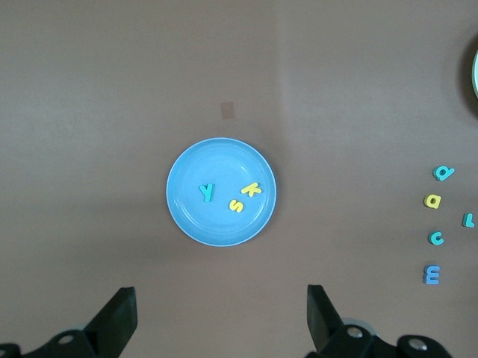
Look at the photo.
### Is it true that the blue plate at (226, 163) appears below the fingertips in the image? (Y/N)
N.

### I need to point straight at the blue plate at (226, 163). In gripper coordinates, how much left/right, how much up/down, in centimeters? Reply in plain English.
The in-plane displacement from the gripper axis to the blue plate at (226, 163) amounts to 1.7 cm to the left and 6.4 cm up.

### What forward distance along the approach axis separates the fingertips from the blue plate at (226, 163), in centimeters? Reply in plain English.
To be level with the blue plate at (226, 163), the gripper must still advance 37.3 cm.

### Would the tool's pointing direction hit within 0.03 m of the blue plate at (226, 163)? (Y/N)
N.

